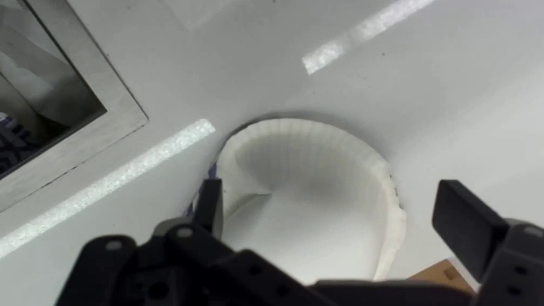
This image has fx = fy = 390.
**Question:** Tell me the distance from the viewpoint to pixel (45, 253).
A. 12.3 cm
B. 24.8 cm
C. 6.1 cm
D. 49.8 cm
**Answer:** B. 24.8 cm

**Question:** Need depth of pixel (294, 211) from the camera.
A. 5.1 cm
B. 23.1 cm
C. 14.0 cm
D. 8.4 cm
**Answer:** B. 23.1 cm

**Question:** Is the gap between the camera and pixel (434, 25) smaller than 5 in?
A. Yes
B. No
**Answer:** B. No

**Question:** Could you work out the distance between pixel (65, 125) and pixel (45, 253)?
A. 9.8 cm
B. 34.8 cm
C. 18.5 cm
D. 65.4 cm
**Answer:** C. 18.5 cm

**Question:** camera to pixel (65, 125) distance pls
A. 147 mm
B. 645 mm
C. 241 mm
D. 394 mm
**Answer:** D. 394 mm

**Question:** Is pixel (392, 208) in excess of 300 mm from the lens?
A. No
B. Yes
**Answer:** A. No

